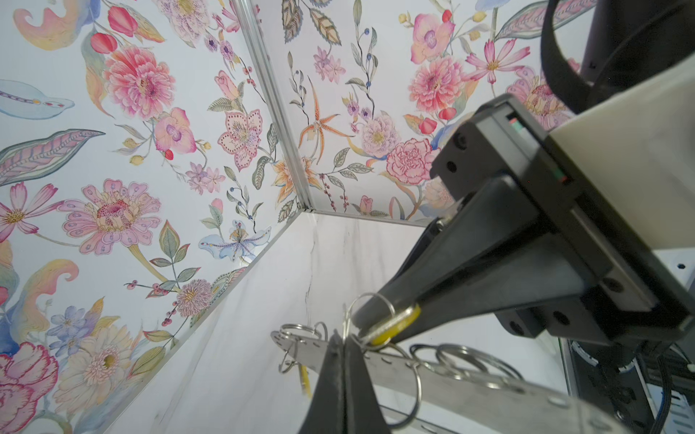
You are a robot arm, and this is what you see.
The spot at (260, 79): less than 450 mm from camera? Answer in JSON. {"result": false}
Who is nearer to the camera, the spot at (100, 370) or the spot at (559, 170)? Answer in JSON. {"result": "spot at (559, 170)"}
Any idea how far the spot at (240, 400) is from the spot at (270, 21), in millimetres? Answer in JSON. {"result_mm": 830}
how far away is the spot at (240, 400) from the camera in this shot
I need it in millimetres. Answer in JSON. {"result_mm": 442}
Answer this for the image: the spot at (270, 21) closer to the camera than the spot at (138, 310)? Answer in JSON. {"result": false}
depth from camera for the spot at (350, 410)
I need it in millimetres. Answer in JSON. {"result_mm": 62}
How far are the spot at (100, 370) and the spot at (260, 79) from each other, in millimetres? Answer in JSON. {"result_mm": 752}
